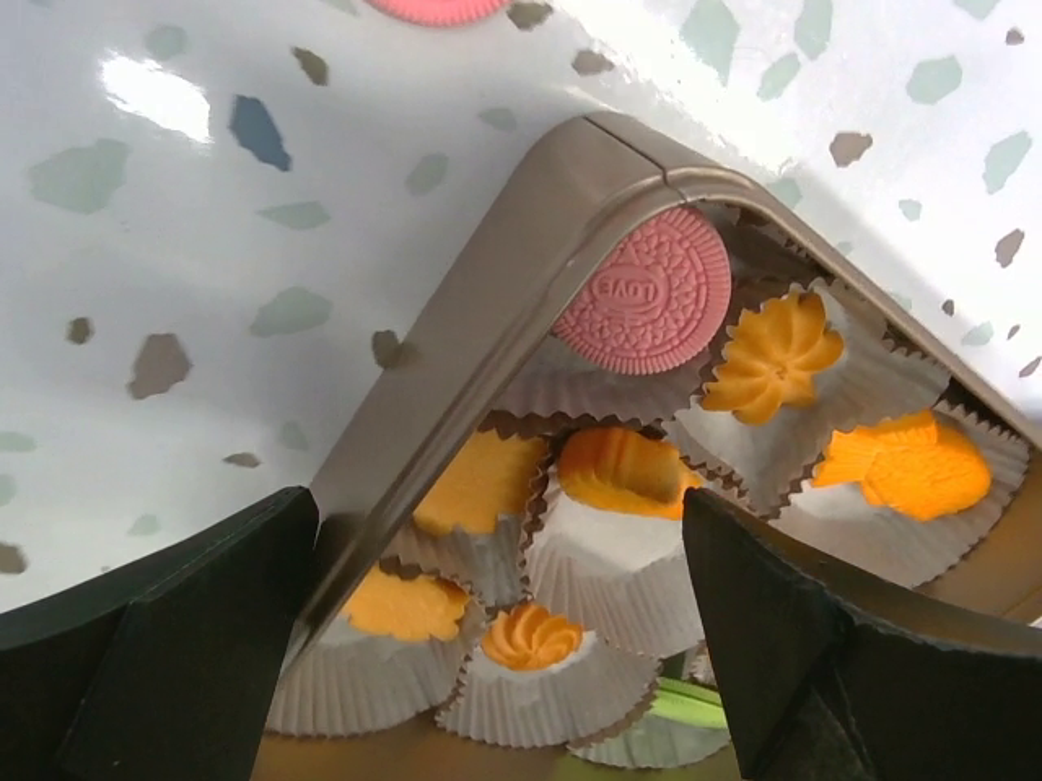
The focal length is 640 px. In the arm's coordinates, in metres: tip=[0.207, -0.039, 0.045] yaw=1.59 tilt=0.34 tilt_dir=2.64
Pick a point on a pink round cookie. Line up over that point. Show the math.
Pink round cookie: at (674, 248)
Spot straight below the gripper: (488, 464)
Error right in the image ≈ 0.033 m
Error up in the image ≈ 0.061 m
Image right, in the arm's axes = (cos(yaw), sin(yaw)) = (cos(1.59), sin(1.59)) = (-0.019, 1.000)
Image up, in the arm's axes = (-sin(yaw), cos(yaw)) = (-1.000, -0.019)
Move = error right × image right + error up × image up = 0.033 × (-0.019, 1.000) + 0.061 × (-1.000, -0.019) = (-0.062, 0.032) m
Goal = tip + move = (0.207, -0.039) + (-0.062, 0.032) = (0.145, -0.007) m
Length of the move = √((-0.062)² + 0.032²) = 0.070 m
Lined up to begin with (within 0.02 m)? 0.070 ≥ 0.02, so no
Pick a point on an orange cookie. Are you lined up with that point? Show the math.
Orange cookie: at (616, 471)
Spot straight below the gripper: (488, 464)
Error right in the image ≈ 0.030 m
Error up in the image ≈ 0.001 m
Image right, in the arm's axes = (cos(yaw), sin(yaw)) = (cos(1.59), sin(1.59)) = (-0.019, 1.000)
Image up, in the arm's axes = (-sin(yaw), cos(yaw)) = (-1.000, -0.019)
Move = error right × image right + error up × image up = 0.030 × (-0.019, 1.000) + 0.001 × (-1.000, -0.019) = (-0.002, 0.030) m
Goal = tip + move = (0.207, -0.039) + (-0.002, 0.030) = (0.205, -0.009) m
Length of the move = √((-0.002)² + 0.030²) = 0.030 m
Lined up (within 0.02 m)? 0.030 ≥ 0.02, so no
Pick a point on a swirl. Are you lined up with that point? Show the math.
Swirl: at (526, 638)
Spot straight below the gripper: (488, 464)
Error right in the image ≈ 0.011 m
Error up in the image ≈ -0.072 m
Image right, in the arm's axes = (cos(yaw), sin(yaw)) = (cos(1.59), sin(1.59)) = (-0.019, 1.000)
Image up, in the arm's axes = (-sin(yaw), cos(yaw)) = (-1.000, -0.019)
Move = error right × image right + error up × image up = 0.011 × (-0.019, 1.000) + (-0.072) × (-1.000, -0.019) = (0.072, 0.012) m
Goal = tip + move = (0.207, -0.039) + (0.072, 0.012) = (0.279, -0.027) m
Length of the move = √(0.072² + 0.012²) = 0.073 m
Lined up (within 0.02 m)? 0.073 ≥ 0.02, so no
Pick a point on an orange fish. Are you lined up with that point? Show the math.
Orange fish: at (917, 464)
Spot straight below the gripper: (488, 464)
Error right in the image ≈ 0.124 m
Error up in the image ≈ -0.013 m
Image right, in the arm's axes = (cos(yaw), sin(yaw)) = (cos(1.59), sin(1.59)) = (-0.019, 1.000)
Image up, in the arm's axes = (-sin(yaw), cos(yaw)) = (-1.000, -0.019)
Move = error right × image right + error up × image up = 0.124 × (-0.019, 1.000) + (-0.013) × (-1.000, -0.019) = (0.011, 0.124) m
Goal = tip + move = (0.207, -0.039) + (0.011, 0.124) = (0.218, 0.085) m
Length of the move = √(0.011² + 0.124²) = 0.124 m
Lined up (within 0.02 m)? 0.124 ≥ 0.02, so no
